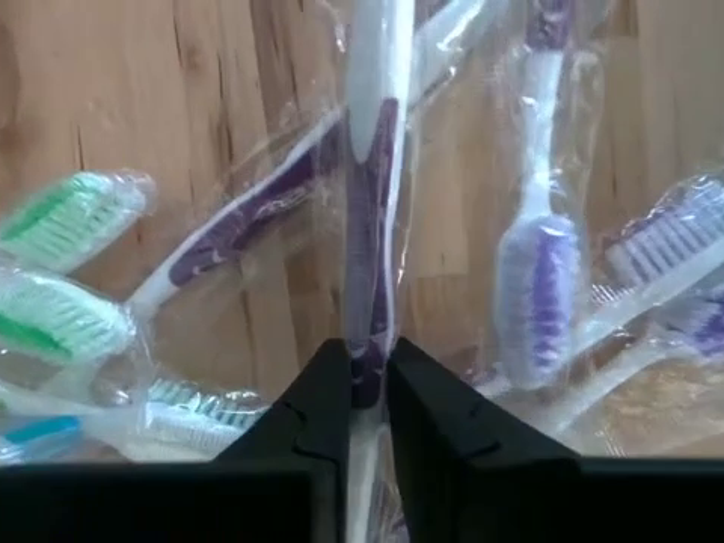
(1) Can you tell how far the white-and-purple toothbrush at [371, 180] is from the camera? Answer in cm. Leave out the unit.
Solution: 10.2
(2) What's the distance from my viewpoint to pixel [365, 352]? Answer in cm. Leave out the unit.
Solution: 9.8
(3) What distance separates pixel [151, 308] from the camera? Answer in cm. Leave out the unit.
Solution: 10.9
